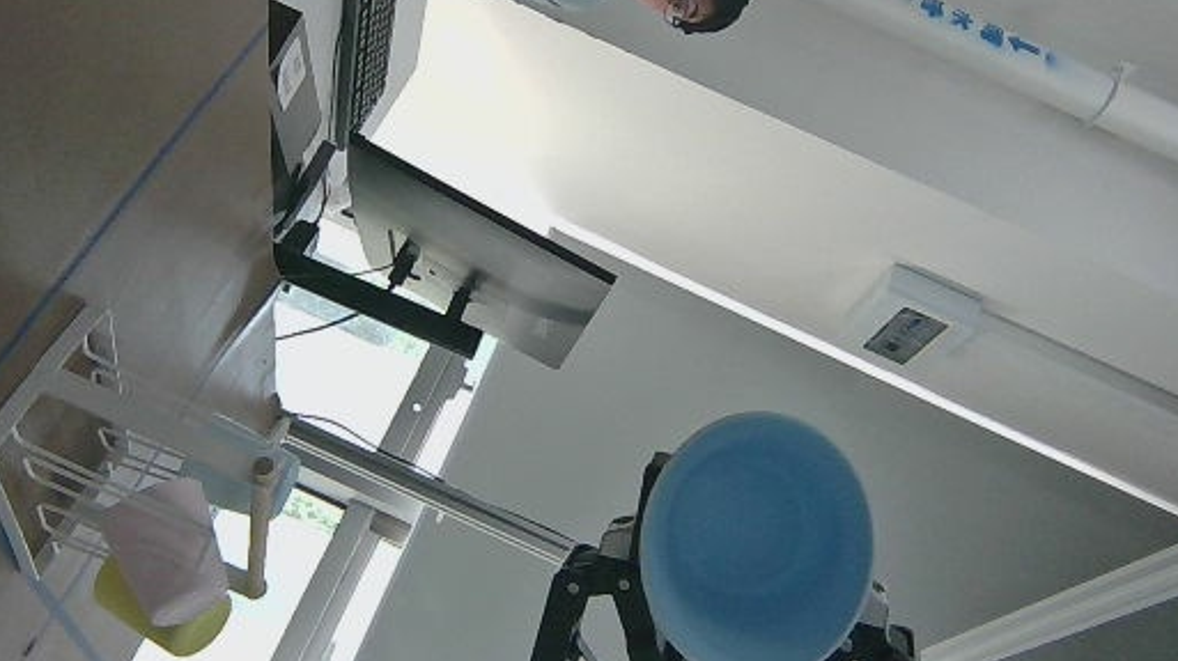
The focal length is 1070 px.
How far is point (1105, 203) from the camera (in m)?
2.484
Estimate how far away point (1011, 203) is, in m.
2.434
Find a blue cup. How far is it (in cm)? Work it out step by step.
Location: (758, 526)
Opposite edges: (639, 548), (871, 548)
Size in the image = 871 - 639 = 232 px
True size ≈ 8.1 cm
Depth = focal length * true size / size in the image = 1070 * 8.1 / 232 = 37.4 cm
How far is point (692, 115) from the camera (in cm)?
251.7
